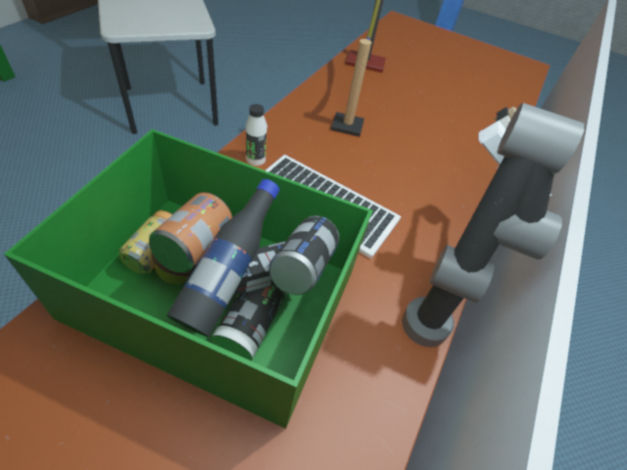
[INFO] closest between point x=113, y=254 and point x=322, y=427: Point x=322, y=427
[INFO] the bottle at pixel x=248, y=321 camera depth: 599 millimetres
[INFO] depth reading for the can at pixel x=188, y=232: 557 millimetres
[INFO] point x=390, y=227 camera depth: 831 millimetres
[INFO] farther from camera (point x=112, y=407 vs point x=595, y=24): Point x=595, y=24
